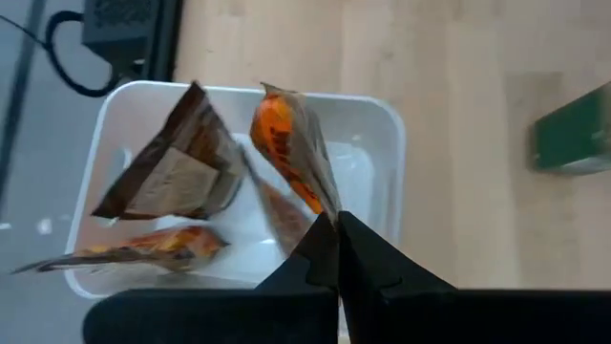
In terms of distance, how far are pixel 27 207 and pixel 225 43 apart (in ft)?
4.455

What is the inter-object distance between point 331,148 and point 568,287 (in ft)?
0.693

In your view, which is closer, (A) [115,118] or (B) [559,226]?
(A) [115,118]

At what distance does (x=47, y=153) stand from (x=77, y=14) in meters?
0.548

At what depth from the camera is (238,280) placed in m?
0.250

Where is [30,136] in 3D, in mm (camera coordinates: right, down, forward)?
(-1115, -158, 1229)

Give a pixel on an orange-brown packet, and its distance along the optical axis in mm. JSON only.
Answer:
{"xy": [291, 147], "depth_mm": 105}

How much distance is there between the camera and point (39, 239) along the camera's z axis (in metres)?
1.151

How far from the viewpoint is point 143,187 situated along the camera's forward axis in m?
0.163

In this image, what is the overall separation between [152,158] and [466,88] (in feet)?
0.829

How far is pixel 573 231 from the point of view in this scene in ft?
0.789

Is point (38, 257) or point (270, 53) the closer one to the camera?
point (270, 53)

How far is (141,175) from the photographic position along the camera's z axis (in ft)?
0.515

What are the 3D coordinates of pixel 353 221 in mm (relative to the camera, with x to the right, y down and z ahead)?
(14, 14, 94)

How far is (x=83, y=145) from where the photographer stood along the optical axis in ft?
3.942

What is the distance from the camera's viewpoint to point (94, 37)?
63.3cm

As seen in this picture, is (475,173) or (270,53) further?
(270,53)

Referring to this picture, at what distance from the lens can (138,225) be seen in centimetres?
23.9
